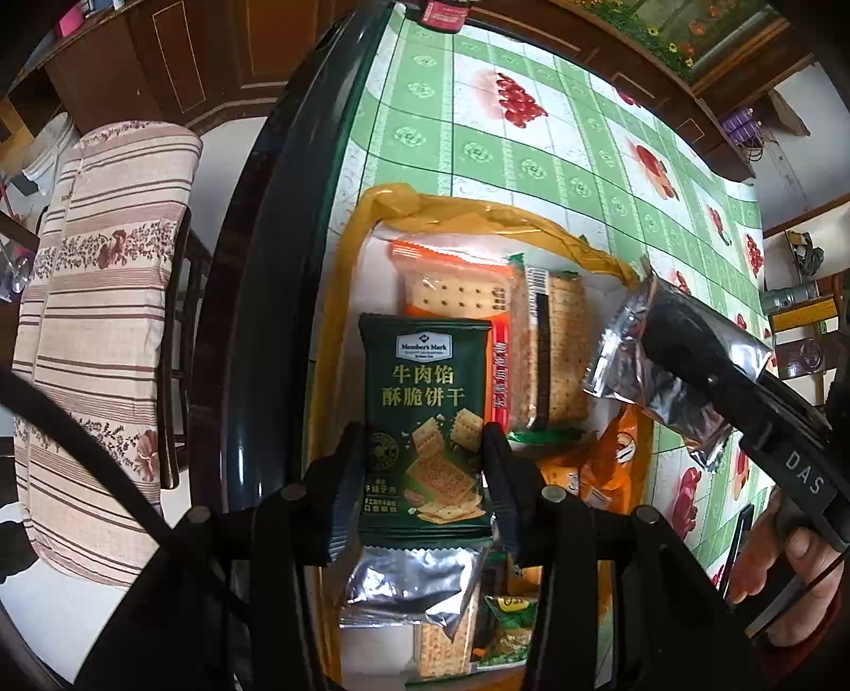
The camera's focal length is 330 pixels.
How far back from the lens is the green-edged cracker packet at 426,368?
Around 119 mm.
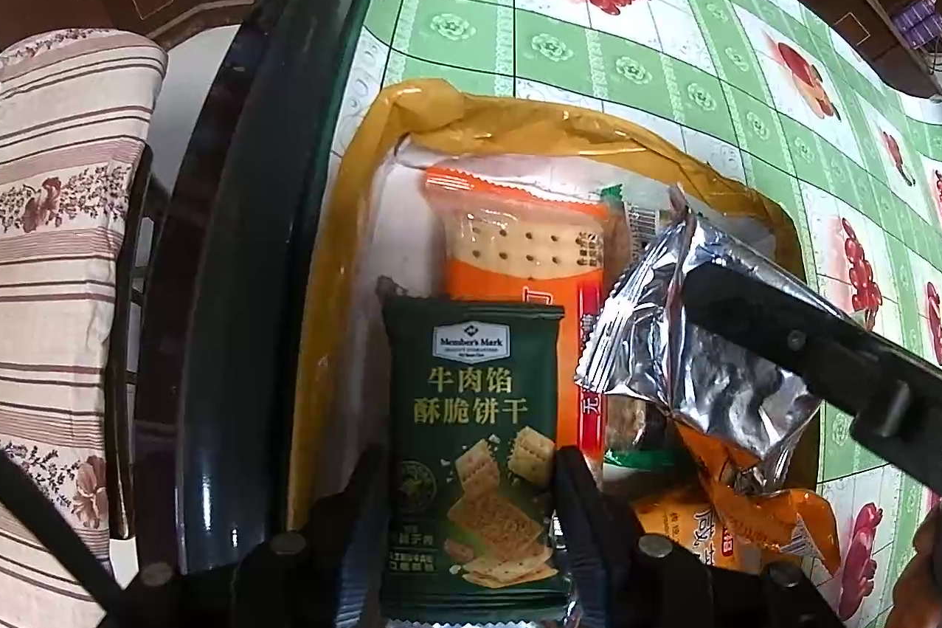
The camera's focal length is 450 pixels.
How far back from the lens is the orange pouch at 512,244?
Around 144 mm.
